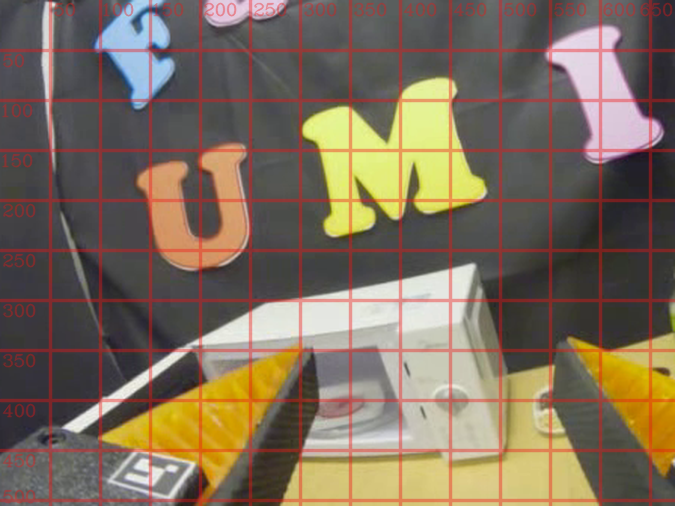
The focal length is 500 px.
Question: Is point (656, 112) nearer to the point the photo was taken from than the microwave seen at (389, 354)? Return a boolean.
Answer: False

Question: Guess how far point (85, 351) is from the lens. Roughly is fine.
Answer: 1.25 meters.

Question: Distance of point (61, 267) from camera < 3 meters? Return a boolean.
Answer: True

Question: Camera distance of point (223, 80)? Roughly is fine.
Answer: 1.11 meters.

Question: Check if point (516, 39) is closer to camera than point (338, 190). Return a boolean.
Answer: True

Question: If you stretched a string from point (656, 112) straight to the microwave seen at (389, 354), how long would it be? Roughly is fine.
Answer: 0.75 meters.

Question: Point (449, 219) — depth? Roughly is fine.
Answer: 0.99 meters.

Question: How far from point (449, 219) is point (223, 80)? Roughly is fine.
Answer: 0.67 meters.

